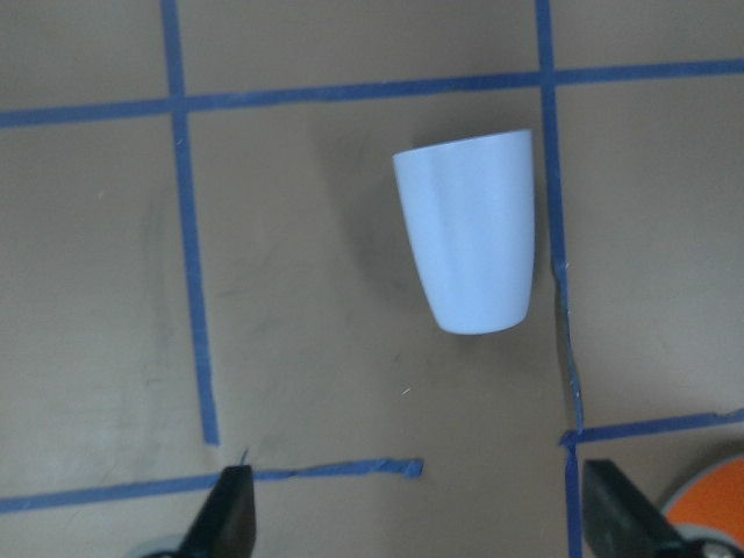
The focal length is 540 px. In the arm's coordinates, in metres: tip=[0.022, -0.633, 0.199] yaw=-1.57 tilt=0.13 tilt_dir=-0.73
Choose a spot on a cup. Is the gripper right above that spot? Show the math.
Cup: pixel (466, 191)
Going straight down, the gripper lands at: (370, 366)
Offset right in the image ~ 0.047 m
Offset up in the image ~ 0.103 m
Image right, in the arm's axes = (cos(yaw), sin(yaw)) = (cos(-1.57), sin(-1.57)) = (0.001, -1.000)
Image up, in the arm's axes = (-sin(yaw), cos(yaw)) = (1.000, 0.001)
Move = offset right * image right + offset up * image up = 0.047 * (0.001, -1.000) + 0.103 * (1.000, 0.001) = (0.103, -0.047) m
Target = tip + move = (0.022, -0.633) + (0.103, -0.047) = (0.125, -0.680) m
Length of the move = sqrt(0.103**2 + (-0.047)**2) = 0.113 m
Lined up (within 0.02 m)? 0.113 >= 0.02, so no
